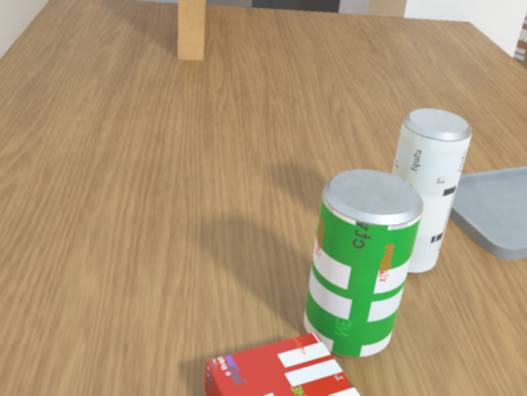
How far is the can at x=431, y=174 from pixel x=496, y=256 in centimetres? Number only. 14.0
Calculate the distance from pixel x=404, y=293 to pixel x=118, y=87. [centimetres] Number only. 50.0
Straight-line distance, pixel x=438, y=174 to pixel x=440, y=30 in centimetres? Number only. 79.6
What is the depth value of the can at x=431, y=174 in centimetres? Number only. 48.6
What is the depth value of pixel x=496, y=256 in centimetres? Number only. 57.4
